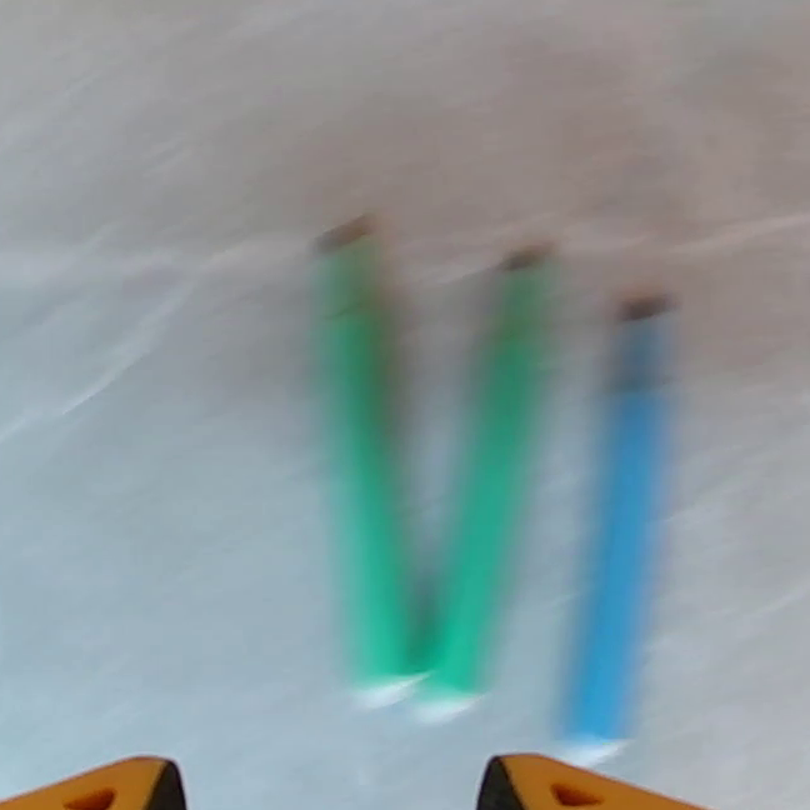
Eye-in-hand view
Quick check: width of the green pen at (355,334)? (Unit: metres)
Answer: 0.016 metres
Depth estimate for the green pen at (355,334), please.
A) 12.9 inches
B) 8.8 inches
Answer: B) 8.8 inches
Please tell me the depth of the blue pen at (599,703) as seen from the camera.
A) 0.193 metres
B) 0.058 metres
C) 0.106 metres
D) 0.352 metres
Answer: A) 0.193 metres
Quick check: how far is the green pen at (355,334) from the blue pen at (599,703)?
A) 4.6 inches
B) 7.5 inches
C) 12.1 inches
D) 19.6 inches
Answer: A) 4.6 inches
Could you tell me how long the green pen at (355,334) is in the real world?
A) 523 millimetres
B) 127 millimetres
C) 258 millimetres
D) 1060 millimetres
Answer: B) 127 millimetres
